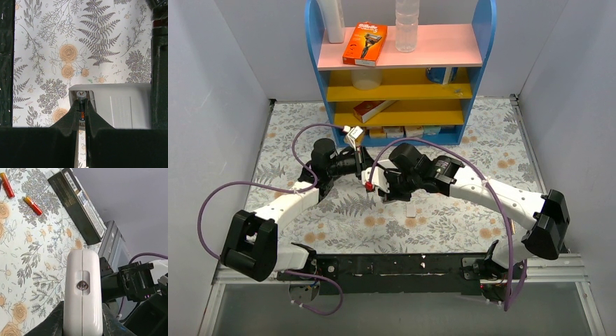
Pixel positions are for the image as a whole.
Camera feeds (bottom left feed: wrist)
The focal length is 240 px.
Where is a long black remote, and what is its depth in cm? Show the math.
Location: (75, 205)
Opposite edges: (57, 172), (100, 241)
Size in the image = √((100 − 57)² + (241 − 172)²) = 81 px
Real size ≈ 18.6 cm
Depth = focal length × real size ÷ size in the image = 240 × 18.6 ÷ 81 = 55.1 cm
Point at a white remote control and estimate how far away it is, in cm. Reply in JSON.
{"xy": [82, 289], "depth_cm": 10.4}
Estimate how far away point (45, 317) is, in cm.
41.4
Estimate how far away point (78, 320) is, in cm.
9.5
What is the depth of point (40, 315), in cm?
40.6
